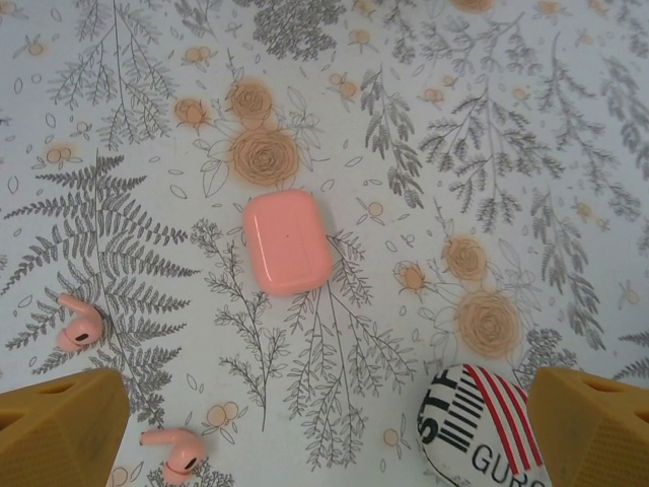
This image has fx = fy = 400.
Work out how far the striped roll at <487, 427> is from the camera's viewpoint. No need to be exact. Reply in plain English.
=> 0.19 metres, roughly.
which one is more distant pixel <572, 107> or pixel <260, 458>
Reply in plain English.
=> Pixel <572, 107> is the farther one.
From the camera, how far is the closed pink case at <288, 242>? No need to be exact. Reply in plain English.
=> 0.22 metres or so.
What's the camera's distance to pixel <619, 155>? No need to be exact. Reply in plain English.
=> 0.29 metres, roughly.
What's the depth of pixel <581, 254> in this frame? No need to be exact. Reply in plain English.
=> It's roughly 0.26 metres from the lens.
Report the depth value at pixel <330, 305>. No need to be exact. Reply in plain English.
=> Depth: 0.23 metres.
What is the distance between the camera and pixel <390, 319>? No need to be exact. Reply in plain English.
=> Close to 0.24 metres.
